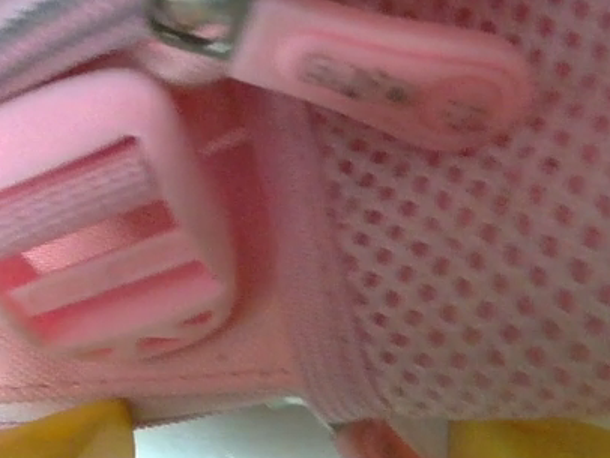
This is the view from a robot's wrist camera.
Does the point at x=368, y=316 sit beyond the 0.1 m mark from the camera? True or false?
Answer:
False.
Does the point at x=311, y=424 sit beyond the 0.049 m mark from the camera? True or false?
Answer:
True.
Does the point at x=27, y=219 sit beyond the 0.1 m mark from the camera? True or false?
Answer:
False.
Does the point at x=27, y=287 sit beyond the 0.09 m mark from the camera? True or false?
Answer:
False.
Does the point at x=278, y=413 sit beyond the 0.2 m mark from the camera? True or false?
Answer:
False.
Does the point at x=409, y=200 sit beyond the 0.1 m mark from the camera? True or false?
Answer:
False.
